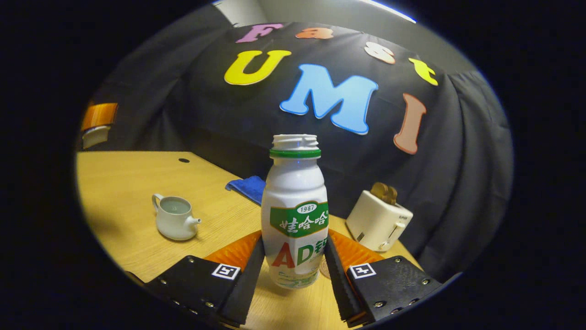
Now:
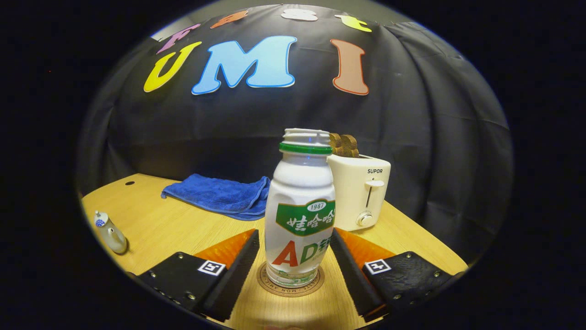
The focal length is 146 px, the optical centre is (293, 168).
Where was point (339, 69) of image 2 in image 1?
[402, 126]
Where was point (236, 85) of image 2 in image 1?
[322, 117]
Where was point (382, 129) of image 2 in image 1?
[416, 184]
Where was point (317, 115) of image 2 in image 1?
[374, 164]
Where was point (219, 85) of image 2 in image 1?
[307, 110]
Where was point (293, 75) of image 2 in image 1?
[368, 125]
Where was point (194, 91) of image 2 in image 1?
[282, 107]
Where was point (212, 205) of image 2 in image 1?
hidden
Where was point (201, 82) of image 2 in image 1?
[290, 100]
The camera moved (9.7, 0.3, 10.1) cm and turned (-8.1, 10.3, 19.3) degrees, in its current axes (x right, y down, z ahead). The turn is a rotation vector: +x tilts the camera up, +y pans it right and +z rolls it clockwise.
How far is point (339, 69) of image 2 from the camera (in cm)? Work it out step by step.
In image 1: (402, 126)
Lens distortion: too large to triangulate
Depth by eye ≈ 35.4 cm
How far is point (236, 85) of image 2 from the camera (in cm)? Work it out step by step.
In image 1: (322, 117)
Lens distortion: too large to triangulate
Depth by eye ≈ 31.9 cm
